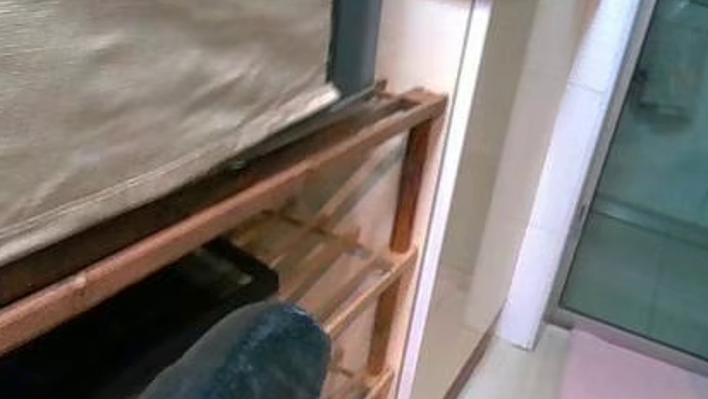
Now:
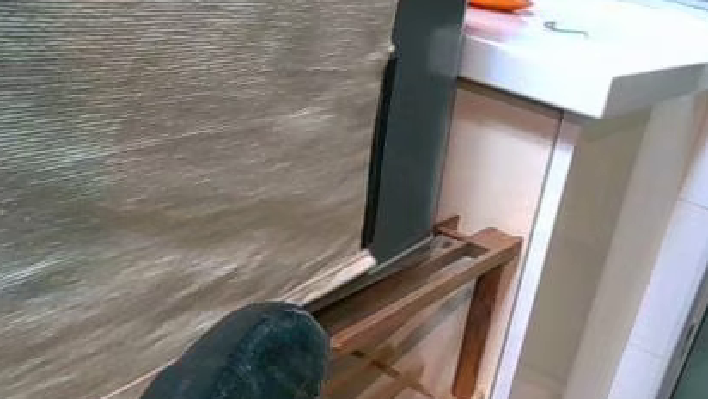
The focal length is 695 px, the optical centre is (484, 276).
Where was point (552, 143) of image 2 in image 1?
[470, 4]
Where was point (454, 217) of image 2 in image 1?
[383, 80]
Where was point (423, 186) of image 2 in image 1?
[367, 36]
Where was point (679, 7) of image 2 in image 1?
out of view
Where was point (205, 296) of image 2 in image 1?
[219, 97]
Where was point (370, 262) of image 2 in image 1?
[332, 96]
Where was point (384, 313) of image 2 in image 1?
[345, 147]
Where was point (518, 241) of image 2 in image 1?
[444, 97]
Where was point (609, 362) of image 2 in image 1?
[514, 239]
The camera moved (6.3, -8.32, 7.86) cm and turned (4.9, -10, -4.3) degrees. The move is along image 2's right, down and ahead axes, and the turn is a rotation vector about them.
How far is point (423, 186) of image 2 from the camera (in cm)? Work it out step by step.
In image 1: (367, 36)
Lens distortion: small
With the camera's turn undone = (367, 36) rotated by (-4.9, 10, 4.3) degrees = (506, 100)
Parallax in y = 100 - 186 = -86 px
Pixels from centre = 100 - 276 = -176 px
Depth = (focal length * move down - pixels from centre * move ahead) / parallax = (695 * (-8.32) - (-176) * 7.86) / (-86) = (-5782.4 - (-1383.36)) / (-86) = -4399.04 / (-86) = 51.2 cm
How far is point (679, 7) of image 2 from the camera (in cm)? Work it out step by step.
In image 1: out of view, so can't triangulate
Depth: about 99.2 cm
